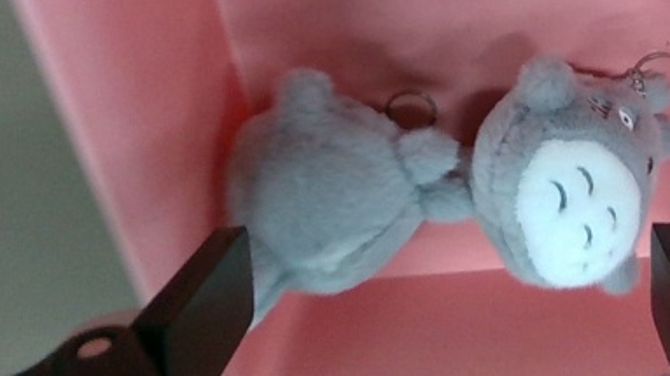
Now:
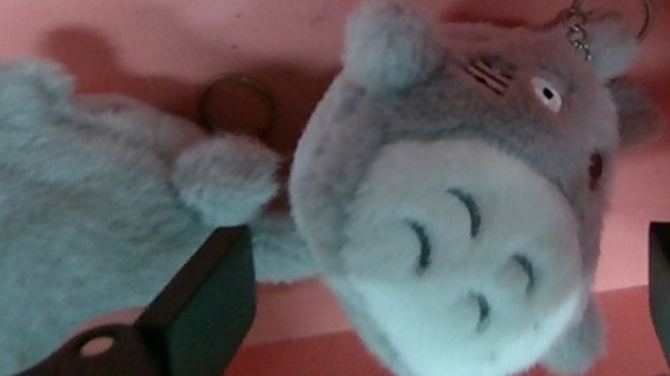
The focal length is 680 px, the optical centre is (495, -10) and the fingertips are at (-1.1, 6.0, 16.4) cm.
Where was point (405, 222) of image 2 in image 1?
[554, 184]
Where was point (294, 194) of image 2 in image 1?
[477, 165]
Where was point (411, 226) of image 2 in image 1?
[557, 186]
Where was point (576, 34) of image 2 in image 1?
[637, 84]
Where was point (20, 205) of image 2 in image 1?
[317, 157]
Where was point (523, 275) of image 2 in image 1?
[611, 220]
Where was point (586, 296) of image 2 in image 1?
[635, 243]
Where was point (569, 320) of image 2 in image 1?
[626, 254]
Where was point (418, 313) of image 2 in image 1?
[554, 235]
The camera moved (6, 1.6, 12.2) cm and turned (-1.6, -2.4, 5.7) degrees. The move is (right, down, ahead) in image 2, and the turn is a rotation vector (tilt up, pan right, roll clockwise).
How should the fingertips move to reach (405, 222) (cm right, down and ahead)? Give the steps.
Match in image 1: (554, 184)
Lens distortion: small
Without the rotation = (554, 184) rotated by (1.6, 2.4, -5.7) degrees = (600, 156)
Disparity in x = 600 - 405 = 195 px
Pixels from centre = 600 - 495 = 105 px
Depth = (focal length * move right - pixels from centre * move ahead) / disparity = (680 * 6 - 105 * 12.2) / 195 = (4080 - 1281) / 195 = 2799 / 195 = 14.4 cm
Right of the camera = (x - centre x) * depth / focal length = (405 - 495) * 14.4 / 680 = -1.9 cm
Down from the camera = (y - centre y) * depth / focal length = (222 - (-10)) * 14.4 / 680 = 4.9 cm
From the fingertips = (right, down, depth) - fingertips = (-1.9, 4.9, 14.4) - (-1.1, 6.0, 16.4) = (-0.8, -1.1, -2.0) cm
Between the fingers? maybe
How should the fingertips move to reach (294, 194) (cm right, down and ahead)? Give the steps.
Match in image 1: (477, 165)
Lens distortion: small
Without the rotation = (477, 165) rotated by (1.6, 2.4, -5.7) degrees = (522, 144)
Disparity in x = 522 - 294 = 228 px
Pixels from centre = 522 - 495 = 27 px
Depth = (focal length * move right - pixels from centre * move ahead) / disparity = (680 * 6 - 27 * 12.2) / 228 = (4080 - 329.4) / 228 = 3750.6 / 228 = 16.4 cm
Right of the camera = (x - centre x) * depth / focal length = (294 - 495) * 16.4 / 680 = -4.8 cm
Down from the camera = (y - centre y) * depth / focal length = (194 - (-10)) * 16.4 / 680 = 4.9 cm
From the fingertips = (right, down, depth) - fingertips = (-4.8, 4.9, 16.4) - (-1.1, 6.0, 16.4) = (-3.7, -1.1, 0.0) cm
Between the fingers? maybe
